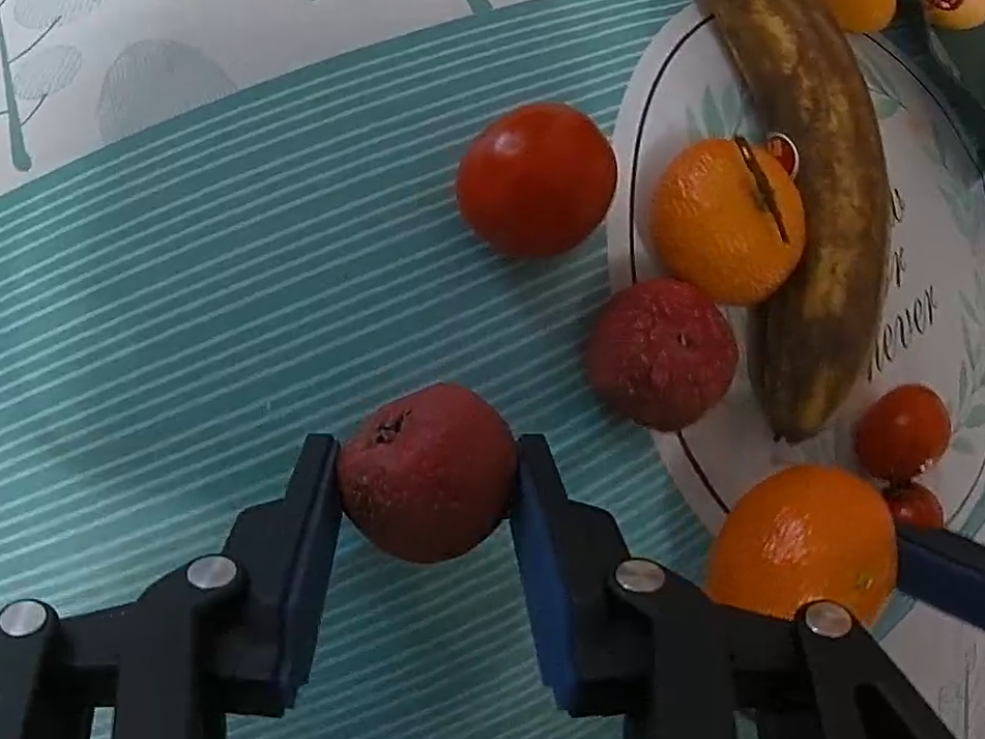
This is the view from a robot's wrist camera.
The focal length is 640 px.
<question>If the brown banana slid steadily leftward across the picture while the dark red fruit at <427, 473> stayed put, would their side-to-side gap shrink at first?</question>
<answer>yes</answer>
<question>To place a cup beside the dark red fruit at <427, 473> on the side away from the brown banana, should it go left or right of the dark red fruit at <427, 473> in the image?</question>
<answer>left</answer>
